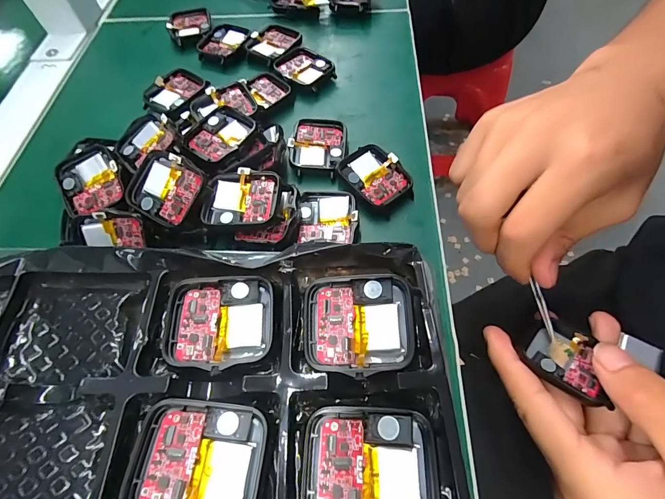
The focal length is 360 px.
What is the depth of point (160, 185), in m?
0.198
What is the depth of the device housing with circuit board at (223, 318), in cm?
14.5
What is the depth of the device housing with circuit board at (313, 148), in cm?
24.2
